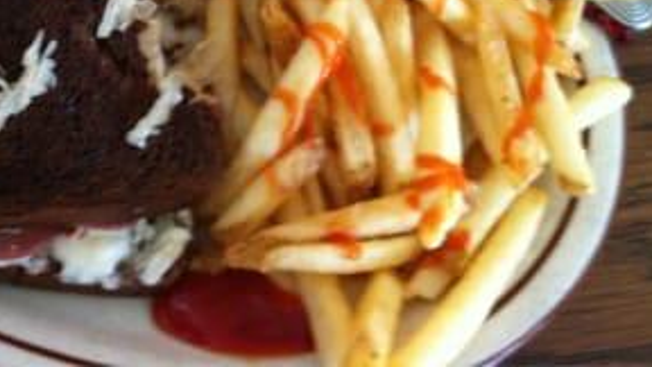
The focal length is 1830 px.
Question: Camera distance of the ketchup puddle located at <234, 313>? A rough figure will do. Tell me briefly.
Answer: 46 centimeters from the camera.

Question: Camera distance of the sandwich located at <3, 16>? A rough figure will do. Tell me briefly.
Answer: 46 centimeters from the camera.

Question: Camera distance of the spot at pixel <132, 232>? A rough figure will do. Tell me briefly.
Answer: 46 centimeters from the camera.

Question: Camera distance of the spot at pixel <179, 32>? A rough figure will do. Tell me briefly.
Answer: 49 centimeters from the camera.

